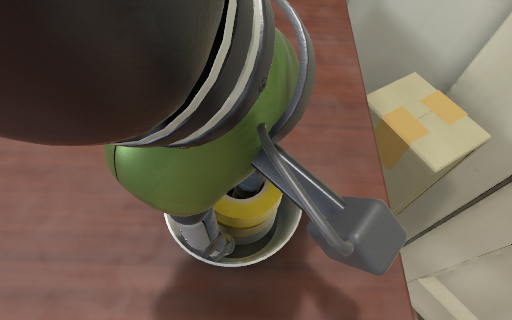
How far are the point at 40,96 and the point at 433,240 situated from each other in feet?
2.55

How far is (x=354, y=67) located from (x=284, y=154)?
302 mm

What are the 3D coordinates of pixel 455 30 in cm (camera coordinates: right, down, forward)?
(27.7, -18.0, 41.9)

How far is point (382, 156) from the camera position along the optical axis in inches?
16.09

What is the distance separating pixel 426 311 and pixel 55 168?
971mm

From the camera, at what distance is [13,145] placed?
0.976 ft

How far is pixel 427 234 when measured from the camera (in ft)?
2.21

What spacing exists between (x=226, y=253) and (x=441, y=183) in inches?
18.75

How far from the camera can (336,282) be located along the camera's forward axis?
0.24 m

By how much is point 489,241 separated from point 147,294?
0.60 meters

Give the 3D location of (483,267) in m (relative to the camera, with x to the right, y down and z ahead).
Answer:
(0.463, 0.219, 0.615)

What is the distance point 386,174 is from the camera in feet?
1.37

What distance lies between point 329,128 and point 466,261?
53.0cm

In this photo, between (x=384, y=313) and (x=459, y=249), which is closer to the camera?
(x=384, y=313)

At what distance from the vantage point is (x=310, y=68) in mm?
105

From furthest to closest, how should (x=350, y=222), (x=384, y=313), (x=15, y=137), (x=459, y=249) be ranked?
(x=459, y=249) → (x=384, y=313) → (x=350, y=222) → (x=15, y=137)

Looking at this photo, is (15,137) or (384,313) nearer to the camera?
(15,137)

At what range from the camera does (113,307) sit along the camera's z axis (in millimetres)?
226

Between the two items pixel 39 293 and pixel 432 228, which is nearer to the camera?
pixel 39 293

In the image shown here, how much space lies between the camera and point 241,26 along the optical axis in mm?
62

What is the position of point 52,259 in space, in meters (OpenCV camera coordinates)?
(-0.164, 0.080, 0.243)

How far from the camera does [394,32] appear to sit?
0.49 meters

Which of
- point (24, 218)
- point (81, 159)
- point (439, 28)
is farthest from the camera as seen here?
point (439, 28)
